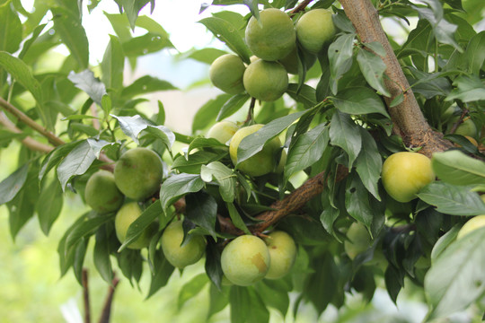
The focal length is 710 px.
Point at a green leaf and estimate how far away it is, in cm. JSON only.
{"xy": [369, 163], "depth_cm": 58.0}
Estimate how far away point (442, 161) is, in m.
0.488
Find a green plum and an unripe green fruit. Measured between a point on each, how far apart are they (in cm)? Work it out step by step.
Green plum: at (138, 173), depth ≈ 69.2 cm
Unripe green fruit: at (270, 35), depth ≈ 63.4 cm
Offset in the image plane ≈ 17.6 cm
Depth offset = 69.2 - 63.4 = 5.8 cm
Total distance = √(offset in the image plane² + depth offset²) = √(17.6² + 5.8²) = 18.5 cm
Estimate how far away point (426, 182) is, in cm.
58.1
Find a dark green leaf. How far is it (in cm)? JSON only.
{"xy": [264, 135], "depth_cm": 60.2}
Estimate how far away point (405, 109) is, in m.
0.614
